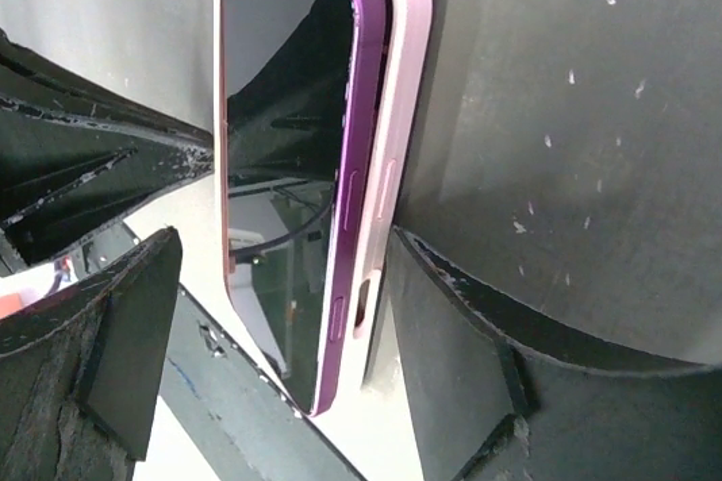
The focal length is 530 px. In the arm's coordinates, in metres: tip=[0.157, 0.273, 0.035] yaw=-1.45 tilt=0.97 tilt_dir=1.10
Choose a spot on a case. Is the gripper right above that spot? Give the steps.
Case: pixel (403, 110)
Going straight down, the gripper lands at: (301, 232)
Offset right in the image ≈ 0.023 m
Offset up in the image ≈ 0.041 m
Image right, in the arm's axes = (cos(yaw), sin(yaw)) = (cos(-1.45), sin(-1.45)) = (0.121, -0.993)
Image up, in the arm's axes = (-sin(yaw), cos(yaw)) = (0.993, 0.121)
Move = offset right * image right + offset up * image up = 0.023 * (0.121, -0.993) + 0.041 * (0.993, 0.121) = (0.043, -0.018) m
Target = tip + move = (0.157, 0.273) + (0.043, -0.018) = (0.200, 0.255) m
Distance to move = sqrt(0.043^2 + (-0.018)^2) = 0.047 m
Lined up (within 0.02 m)? 0.047 >= 0.02, so no
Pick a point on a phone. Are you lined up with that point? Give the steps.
Phone: pixel (277, 164)
Going straight down, the gripper lands at: (301, 232)
Offset right in the image ≈ -0.013 m
Offset up in the image ≈ 0.017 m
Image right, in the arm's axes = (cos(yaw), sin(yaw)) = (cos(-1.45), sin(-1.45)) = (0.121, -0.993)
Image up, in the arm's axes = (-sin(yaw), cos(yaw)) = (0.993, 0.121)
Move = offset right * image right + offset up * image up = -0.013 * (0.121, -0.993) + 0.017 * (0.993, 0.121) = (0.015, 0.015) m
Target = tip + move = (0.157, 0.273) + (0.015, 0.015) = (0.172, 0.288) m
Distance to move = sqrt(0.015^2 + 0.015^2) = 0.021 m
Lined up (within 0.02 m)? 0.021 >= 0.02, so no
